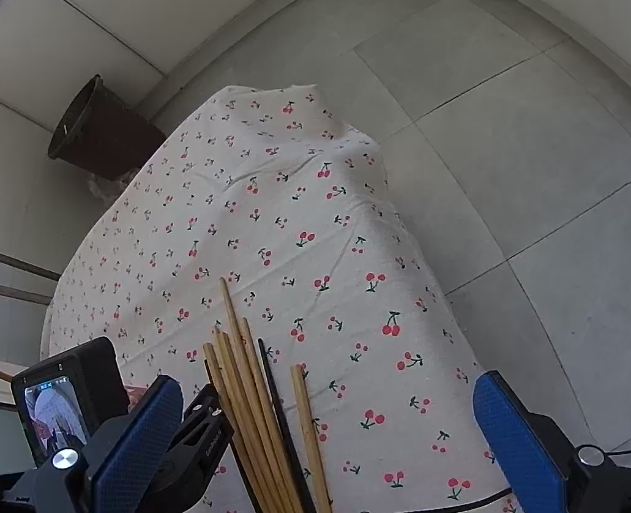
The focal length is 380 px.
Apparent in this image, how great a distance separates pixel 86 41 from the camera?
0.814 meters

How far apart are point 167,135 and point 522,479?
3.898ft

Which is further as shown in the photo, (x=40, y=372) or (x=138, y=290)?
(x=138, y=290)

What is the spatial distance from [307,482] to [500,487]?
138 mm

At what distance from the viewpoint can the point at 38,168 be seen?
35.26 inches

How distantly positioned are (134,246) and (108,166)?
62.7 centimetres

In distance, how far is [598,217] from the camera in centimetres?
41.3

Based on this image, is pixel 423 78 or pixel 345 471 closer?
pixel 345 471

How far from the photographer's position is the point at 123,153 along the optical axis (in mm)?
912

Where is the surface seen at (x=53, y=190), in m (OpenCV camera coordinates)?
(-0.781, -0.206, 0.917)

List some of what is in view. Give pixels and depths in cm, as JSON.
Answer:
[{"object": "dark bin", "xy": [103, 128], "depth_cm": 83.3}]

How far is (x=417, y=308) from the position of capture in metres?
0.254

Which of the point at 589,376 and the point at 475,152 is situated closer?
the point at 589,376

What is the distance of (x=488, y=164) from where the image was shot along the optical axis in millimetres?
524

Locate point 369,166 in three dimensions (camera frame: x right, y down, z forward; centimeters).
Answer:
(5.2, -8.8, 35.7)

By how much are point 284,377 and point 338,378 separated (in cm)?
4.8

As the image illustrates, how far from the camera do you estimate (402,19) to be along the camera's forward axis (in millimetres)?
727

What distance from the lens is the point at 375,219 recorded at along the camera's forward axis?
301mm
